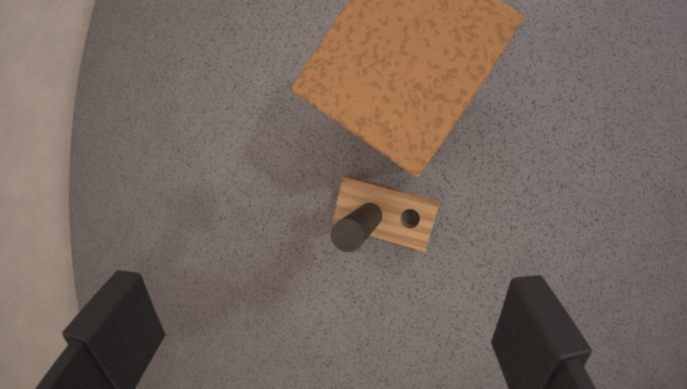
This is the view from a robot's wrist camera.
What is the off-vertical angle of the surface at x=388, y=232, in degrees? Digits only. 90
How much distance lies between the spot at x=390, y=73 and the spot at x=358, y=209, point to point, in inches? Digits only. 5
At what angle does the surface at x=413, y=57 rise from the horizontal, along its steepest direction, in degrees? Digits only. 0
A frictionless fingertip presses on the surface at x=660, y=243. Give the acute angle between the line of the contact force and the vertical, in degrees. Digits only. 0
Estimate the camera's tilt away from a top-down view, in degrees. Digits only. 16
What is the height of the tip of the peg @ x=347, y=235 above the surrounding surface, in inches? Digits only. 3
